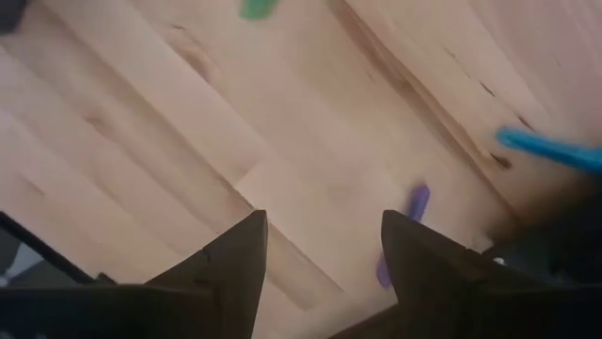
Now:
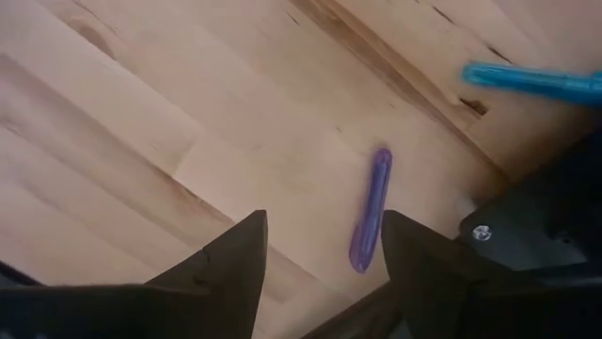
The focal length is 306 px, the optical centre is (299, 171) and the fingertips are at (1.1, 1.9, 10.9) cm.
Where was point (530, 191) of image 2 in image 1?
[541, 236]
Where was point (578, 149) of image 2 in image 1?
[583, 207]
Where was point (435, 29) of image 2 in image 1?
[479, 99]
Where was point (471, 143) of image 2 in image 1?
[495, 190]
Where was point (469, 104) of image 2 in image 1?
[498, 159]
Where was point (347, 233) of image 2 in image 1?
[377, 253]
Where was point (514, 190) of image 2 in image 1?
[529, 234]
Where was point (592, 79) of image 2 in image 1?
[597, 154]
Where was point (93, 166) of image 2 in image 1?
[163, 168]
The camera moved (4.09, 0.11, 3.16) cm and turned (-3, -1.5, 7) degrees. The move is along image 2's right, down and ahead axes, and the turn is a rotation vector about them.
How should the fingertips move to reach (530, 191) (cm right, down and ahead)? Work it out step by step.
In image 1: (541, 236)
Lens distortion: small
Without the rotation = (541, 236) rotated by (3, 1.5, -7) degrees = (558, 190)
Shift in x = 558 − 530 = 28 px
Pixels from centre = 558 − 299 = 259 px
Depth = (focal length × move right − pixels from centre × move ahead) ÷ shift = (306 × 4.09 − 259 × 3.16) ÷ 28 = (1251.54 − 818.44) ÷ 28 = 433.1 ÷ 28 = 15.5 cm
Right of the camera ≈ 11.9 cm
Down from the camera ≈ 1.0 cm
From the fingertips = (right, down, depth) − fingertips = (11.9, 1.0, 15.5) − (1.1, 1.9, 10.9) = (10.8, -0.9, 4.6) cm
Between the fingers? no
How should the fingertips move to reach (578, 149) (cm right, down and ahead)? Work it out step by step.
In image 1: (583, 207)
Lens distortion: small, but the parallax is too slight for a reliable depth
Estimated depth ≈ 13.7 cm
Right of the camera ≈ 12.7 cm
Down from the camera ≈ -1.0 cm
From the fingertips = (right, down, depth) − fingertips = (12.7, -1.0, 13.7) − (1.1, 1.9, 10.9) = (11.6, -2.9, 2.8) cm
Between the fingers? no
